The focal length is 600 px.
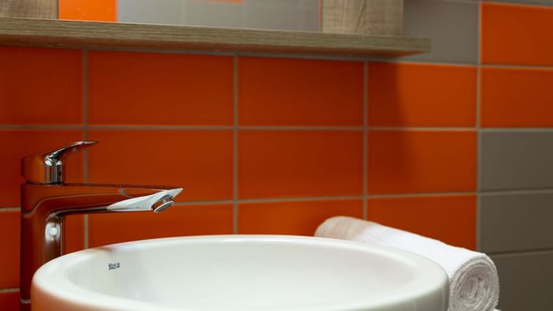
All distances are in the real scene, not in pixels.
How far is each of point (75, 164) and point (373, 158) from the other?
0.54 meters

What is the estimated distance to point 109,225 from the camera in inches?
39.7

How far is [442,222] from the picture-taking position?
1.21 meters

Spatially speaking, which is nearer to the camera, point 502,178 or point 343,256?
point 343,256

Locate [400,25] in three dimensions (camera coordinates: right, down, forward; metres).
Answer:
(0.22, -0.23, 1.07)

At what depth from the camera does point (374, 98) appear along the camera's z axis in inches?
45.3

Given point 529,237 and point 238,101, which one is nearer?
point 238,101

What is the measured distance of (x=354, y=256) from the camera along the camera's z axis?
0.81 metres

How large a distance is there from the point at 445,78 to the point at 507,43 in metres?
0.17

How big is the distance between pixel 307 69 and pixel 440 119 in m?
0.30

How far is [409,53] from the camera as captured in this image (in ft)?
3.51

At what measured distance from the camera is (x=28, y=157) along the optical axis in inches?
31.2

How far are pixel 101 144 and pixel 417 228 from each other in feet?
2.04

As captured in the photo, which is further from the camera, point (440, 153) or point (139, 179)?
point (440, 153)

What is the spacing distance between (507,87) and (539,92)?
0.08 meters

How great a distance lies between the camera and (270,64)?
1084 millimetres

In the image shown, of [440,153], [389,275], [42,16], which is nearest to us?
[389,275]

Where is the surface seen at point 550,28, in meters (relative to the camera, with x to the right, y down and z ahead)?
(0.58, -0.27, 1.28)

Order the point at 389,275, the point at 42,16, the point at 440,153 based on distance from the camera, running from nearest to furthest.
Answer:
the point at 389,275
the point at 42,16
the point at 440,153

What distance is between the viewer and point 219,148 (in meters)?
1.06

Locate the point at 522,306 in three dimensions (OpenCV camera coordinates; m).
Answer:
(0.52, 0.32, 1.27)

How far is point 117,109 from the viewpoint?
100 cm

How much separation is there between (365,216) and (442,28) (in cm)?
40
